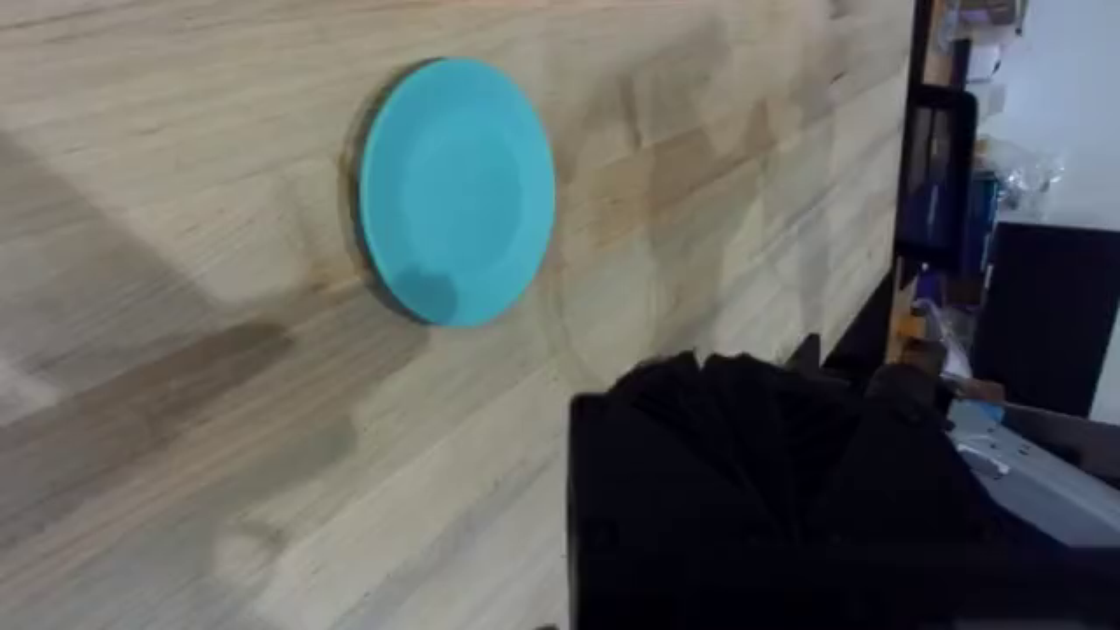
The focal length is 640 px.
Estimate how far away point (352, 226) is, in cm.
24.7
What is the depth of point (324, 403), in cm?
24.9
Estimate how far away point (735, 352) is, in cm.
57.7
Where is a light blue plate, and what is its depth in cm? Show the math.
Pixel: (457, 186)
Opposite edges: (456, 60), (456, 324)
Apparent size = 324 − 60 = 264 px
True size ≈ 11.3 cm
Distance from the camera = focal length × true size ÷ apparent size = 640 × 11.3 ÷ 264 = 27.4 cm
